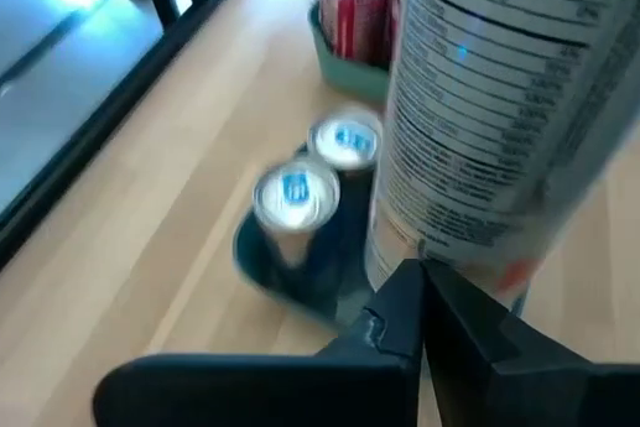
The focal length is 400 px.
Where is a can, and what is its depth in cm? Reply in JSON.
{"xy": [352, 12], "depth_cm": 39.9}
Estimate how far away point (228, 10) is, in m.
0.55
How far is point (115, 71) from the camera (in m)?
1.66
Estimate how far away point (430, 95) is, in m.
0.09
